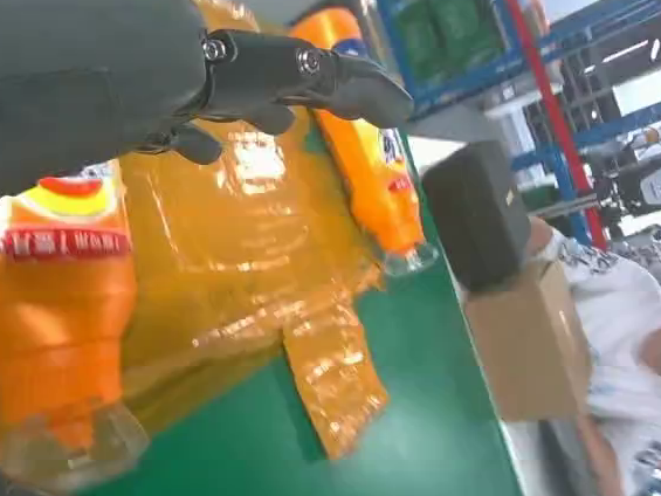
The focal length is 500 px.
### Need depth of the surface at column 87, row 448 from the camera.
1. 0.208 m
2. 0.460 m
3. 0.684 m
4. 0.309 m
1.

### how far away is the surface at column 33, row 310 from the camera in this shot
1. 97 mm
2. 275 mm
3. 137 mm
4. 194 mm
4.

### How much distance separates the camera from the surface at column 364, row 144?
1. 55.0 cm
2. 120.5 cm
1.

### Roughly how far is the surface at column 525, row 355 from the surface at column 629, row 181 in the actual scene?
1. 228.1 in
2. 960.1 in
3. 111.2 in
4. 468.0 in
3.

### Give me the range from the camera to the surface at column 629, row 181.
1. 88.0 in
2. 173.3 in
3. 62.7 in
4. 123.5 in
4.

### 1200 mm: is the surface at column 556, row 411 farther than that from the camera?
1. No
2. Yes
1.

